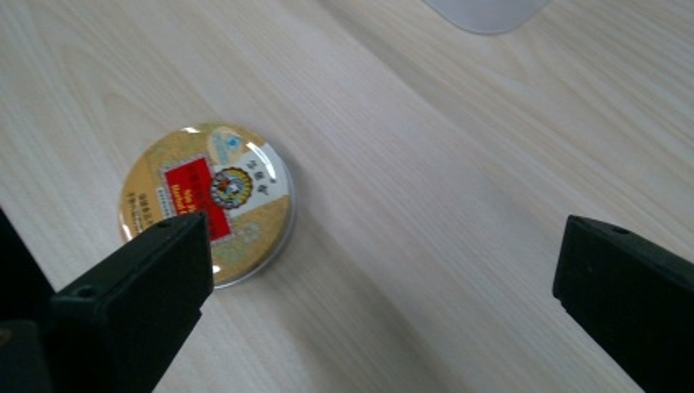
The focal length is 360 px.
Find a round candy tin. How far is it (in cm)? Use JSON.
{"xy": [213, 171], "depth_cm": 14.6}
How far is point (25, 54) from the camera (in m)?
0.192
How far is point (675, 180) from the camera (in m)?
0.169
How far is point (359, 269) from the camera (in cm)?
15.7
